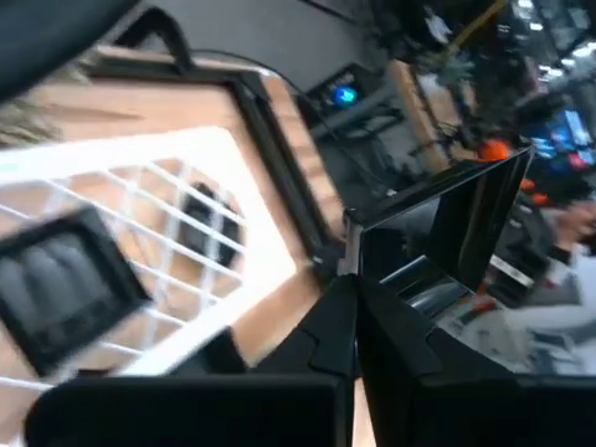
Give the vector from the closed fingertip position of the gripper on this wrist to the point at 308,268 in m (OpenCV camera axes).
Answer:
(0.002, 0.052, 0.531)

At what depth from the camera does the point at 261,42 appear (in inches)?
99.66

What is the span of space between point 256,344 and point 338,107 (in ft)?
6.492

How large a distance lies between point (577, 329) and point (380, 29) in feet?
11.520

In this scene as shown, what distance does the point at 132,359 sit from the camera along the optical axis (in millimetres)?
224

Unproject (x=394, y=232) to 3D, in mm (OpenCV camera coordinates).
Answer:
(31, 3, 129)

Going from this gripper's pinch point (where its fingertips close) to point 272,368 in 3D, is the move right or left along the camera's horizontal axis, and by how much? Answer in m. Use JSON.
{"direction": "left", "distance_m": 0.020}

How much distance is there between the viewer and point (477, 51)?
361.7 centimetres

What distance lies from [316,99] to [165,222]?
7.346ft

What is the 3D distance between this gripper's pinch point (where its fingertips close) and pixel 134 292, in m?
0.149

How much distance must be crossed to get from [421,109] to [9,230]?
5.709 feet

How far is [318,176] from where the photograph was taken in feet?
2.532

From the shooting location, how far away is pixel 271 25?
273.3cm

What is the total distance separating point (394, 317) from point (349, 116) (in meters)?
1.971

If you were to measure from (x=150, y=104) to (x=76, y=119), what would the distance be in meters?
0.105

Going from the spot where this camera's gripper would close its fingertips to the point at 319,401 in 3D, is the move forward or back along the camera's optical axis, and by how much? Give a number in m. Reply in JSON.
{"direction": "back", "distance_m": 0.074}

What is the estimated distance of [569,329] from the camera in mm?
3488

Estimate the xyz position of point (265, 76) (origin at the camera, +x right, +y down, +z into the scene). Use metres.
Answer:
(-0.058, -0.263, 0.725)

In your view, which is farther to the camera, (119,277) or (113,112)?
(113,112)

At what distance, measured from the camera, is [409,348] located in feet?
0.215

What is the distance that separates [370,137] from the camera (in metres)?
2.659

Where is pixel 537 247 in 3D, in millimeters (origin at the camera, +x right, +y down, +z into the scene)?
(227, 23, 367)

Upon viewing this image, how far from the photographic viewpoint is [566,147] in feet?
9.544

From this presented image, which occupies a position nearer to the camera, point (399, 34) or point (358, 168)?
point (358, 168)

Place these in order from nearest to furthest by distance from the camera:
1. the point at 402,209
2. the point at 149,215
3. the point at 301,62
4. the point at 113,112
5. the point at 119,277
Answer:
1. the point at 402,209
2. the point at 119,277
3. the point at 149,215
4. the point at 113,112
5. the point at 301,62

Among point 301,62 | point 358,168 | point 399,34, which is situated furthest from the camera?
point 399,34

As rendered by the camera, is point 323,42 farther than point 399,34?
No
